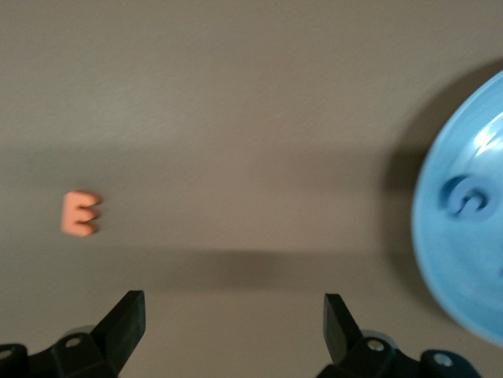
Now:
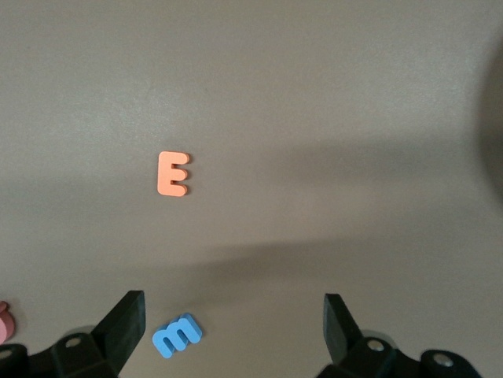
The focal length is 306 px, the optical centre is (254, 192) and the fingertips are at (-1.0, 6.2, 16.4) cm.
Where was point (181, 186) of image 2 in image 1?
[87, 225]
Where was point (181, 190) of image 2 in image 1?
[88, 229]
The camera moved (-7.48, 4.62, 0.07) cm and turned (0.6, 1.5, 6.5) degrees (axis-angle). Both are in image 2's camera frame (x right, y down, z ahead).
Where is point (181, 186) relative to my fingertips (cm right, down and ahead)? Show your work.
Match in image 1: (87, 225)
Lens distortion: small
Without the rotation = (87, 225) rotated by (-0.6, -1.5, -6.5) degrees = (81, 248)
Shift in x = 81 − 181 = -100 px
Pixels from centre = 81 − 254 = -173 px
Depth = (focal length × move right − pixels from centre × move ahead) / shift = (306 × (-7.48) − (-173) × 0.07) / (-100) = (-2288.88 − (-12.11)) / (-100) = -2276.77 / (-100) = 22.8 cm
Right of the camera = (x − centre x) × depth / focal length = (181 − 254) × 22.8 / 306 = -5.4 cm
Down from the camera = (y − centre y) × depth / focal length = (186 − 192) × 22.8 / 306 = -0.4 cm
From the fingertips = (right, down, depth) − fingertips = (-5.4, -0.4, 22.8) − (-1.0, 6.2, 16.4) = (-4.4, -6.6, 6.4) cm
Between the fingers? no
